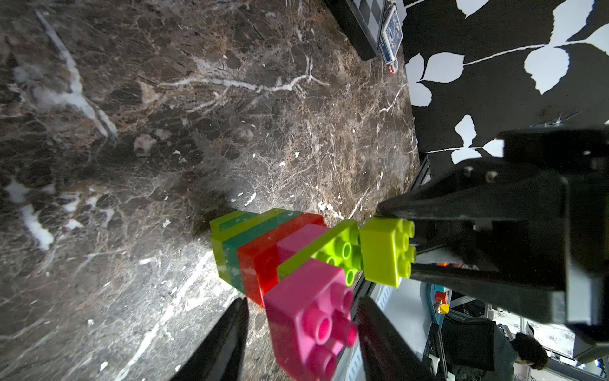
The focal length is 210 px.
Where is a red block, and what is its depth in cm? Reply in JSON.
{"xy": [258, 258], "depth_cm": 12.2}
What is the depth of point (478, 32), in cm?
51.7
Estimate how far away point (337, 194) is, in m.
0.342
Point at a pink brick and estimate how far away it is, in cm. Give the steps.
Location: (307, 303)
Edges: (270, 329), (349, 313)
Apparent span = sqrt((349 - 270)**2 + (329 - 313)**2) = 81 px
True span ~ 3.1 cm
Depth = focal length * true span / apparent span = 210 * 3.1 / 81 = 8.0 cm
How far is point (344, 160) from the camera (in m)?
0.354
